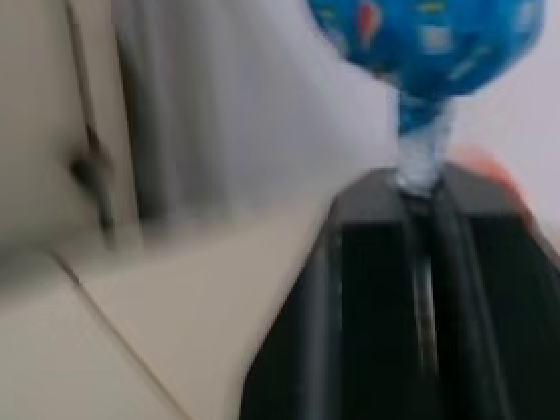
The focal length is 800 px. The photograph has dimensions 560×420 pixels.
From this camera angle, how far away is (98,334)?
0.68 metres

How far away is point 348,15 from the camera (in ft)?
0.28

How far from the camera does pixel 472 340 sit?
6.6 centimetres

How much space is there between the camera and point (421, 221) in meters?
0.09

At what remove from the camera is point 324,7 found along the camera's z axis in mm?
89

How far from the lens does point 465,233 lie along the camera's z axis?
77mm

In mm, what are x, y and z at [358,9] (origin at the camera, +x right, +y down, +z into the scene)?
(9, -22, 85)

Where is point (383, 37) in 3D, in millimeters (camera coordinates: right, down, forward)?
(11, -19, 84)

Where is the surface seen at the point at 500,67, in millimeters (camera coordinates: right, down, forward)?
(24, -16, 86)

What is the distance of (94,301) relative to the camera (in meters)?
0.73

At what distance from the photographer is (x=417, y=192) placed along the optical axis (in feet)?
0.29

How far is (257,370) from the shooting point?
6.8 cm
